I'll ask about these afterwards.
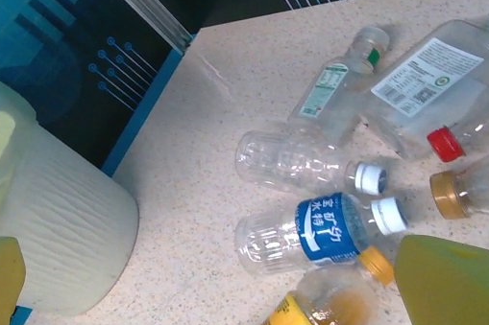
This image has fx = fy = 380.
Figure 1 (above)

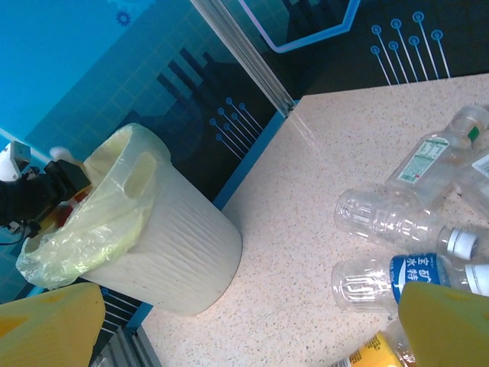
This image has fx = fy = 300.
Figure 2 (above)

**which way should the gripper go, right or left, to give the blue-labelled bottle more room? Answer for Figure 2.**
left

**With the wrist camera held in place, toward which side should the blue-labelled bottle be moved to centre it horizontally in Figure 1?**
left

